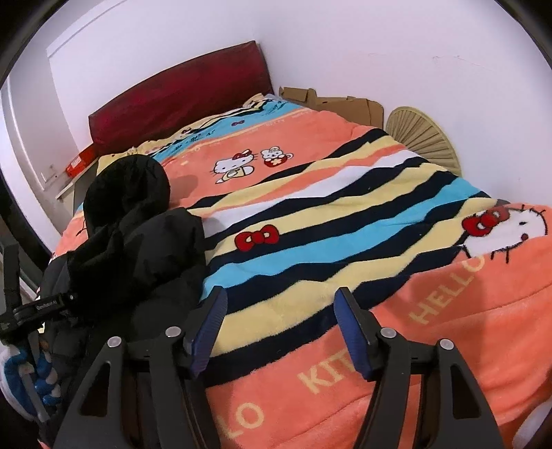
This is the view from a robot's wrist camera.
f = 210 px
how far apart point column 311, row 90 and the jacket at pixel column 144, row 241
A rough figure will do. Write 'n/a' for anything that's not in the picture. -> 1004 mm
Locate a woven fan with one point. Write 'n/a' for anything that's not in the picture. -> column 424, row 138
Can you see the blanket? -> yes
camera to the red headboard at pixel column 179, row 97 longer than camera to point column 383, row 347? Write 'n/a' for anything that's not in the picture. -> yes
is point column 268, row 302 behind point column 355, row 384 depth-wise -> yes
What's the z-distance of point column 164, row 69 from the camera? A rough figure will do. -> 1022 mm
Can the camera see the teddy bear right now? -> no
